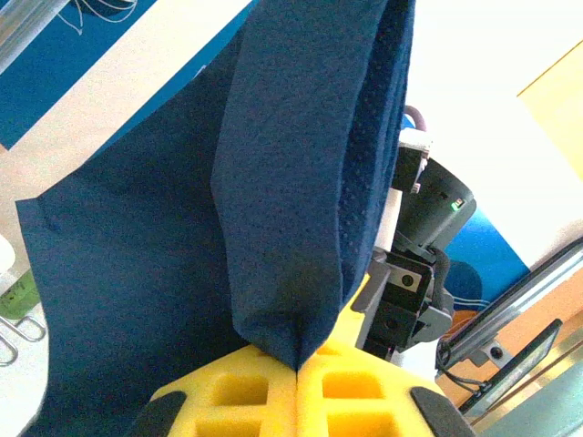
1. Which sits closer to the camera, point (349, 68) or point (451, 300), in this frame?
point (349, 68)
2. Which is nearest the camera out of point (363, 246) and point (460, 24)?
point (363, 246)
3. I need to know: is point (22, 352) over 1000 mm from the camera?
no
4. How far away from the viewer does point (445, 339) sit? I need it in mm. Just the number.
738
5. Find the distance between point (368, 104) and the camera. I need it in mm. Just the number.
74
